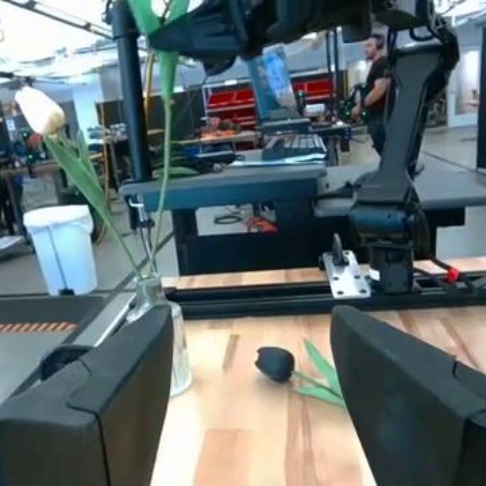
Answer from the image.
1. If the image were cropped to keep only x < width / 2, would the long leaf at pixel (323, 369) be cut out?
Yes.
2. From the camera's view, which way would the long leaf have to be slid to move it toward the gripper, left or right?
Left.
